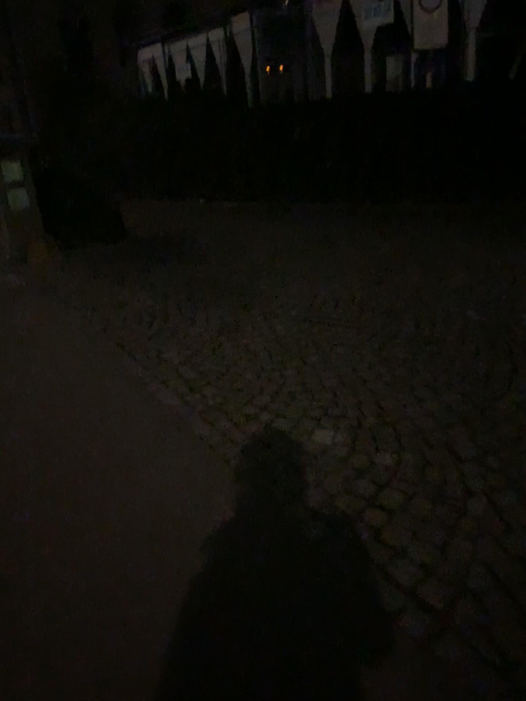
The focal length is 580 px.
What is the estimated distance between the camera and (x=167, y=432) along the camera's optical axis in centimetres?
248

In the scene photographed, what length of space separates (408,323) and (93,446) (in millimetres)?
1957

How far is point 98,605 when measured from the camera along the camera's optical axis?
5.54 ft

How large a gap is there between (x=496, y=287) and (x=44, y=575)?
10.8 ft

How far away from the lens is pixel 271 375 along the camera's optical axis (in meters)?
2.92

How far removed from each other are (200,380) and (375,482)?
3.67 feet

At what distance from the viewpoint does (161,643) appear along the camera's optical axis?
1560 mm

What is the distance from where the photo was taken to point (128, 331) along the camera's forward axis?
141 inches

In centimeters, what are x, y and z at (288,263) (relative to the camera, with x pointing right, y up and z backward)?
(22, 67, -485)

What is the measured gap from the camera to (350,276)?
173 inches

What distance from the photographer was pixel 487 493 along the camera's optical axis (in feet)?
6.60

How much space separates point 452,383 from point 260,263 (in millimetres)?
2494

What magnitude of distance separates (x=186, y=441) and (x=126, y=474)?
293 mm

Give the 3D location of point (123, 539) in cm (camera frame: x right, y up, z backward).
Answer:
(-46, -65, -192)

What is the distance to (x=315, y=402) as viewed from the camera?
2.65 m

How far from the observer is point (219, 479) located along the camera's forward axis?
7.15ft

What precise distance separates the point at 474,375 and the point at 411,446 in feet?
2.31

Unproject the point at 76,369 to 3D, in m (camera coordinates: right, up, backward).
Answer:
(-0.99, -0.14, -3.12)
